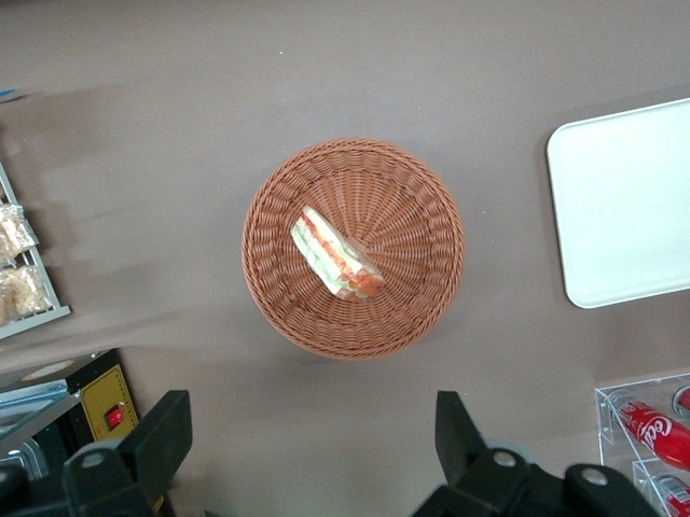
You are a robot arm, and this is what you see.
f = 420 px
The photo places the basket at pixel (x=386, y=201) at a depth of 58.5cm.
Lining up the fingers on the basket means moving them 6.8cm right and 6.8cm up.
